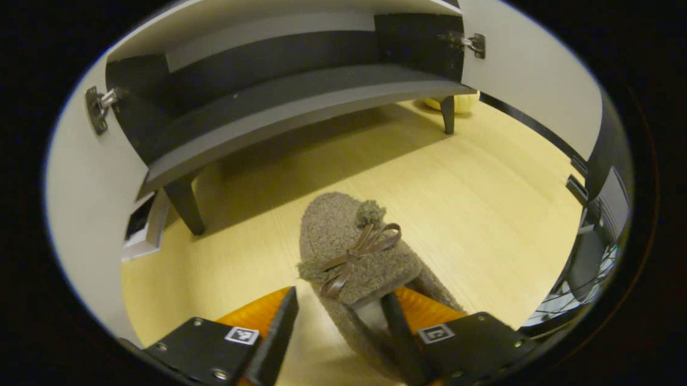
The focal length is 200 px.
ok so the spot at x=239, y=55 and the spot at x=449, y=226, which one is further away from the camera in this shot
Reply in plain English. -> The spot at x=239, y=55.
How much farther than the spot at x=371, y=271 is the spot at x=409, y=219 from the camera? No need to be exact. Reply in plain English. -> My estimate is 110 mm.
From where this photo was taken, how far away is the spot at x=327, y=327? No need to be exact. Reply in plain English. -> Looks like 138 mm.
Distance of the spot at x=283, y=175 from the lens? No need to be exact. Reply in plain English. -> Approximately 282 mm.
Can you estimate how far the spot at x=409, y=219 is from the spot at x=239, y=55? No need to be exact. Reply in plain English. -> Just about 430 mm.
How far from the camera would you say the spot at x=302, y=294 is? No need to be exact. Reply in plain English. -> 162 mm or so.
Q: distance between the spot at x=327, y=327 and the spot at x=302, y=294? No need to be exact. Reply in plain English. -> Best guess: 45 mm.
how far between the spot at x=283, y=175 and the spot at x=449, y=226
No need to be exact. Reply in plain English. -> 239 mm
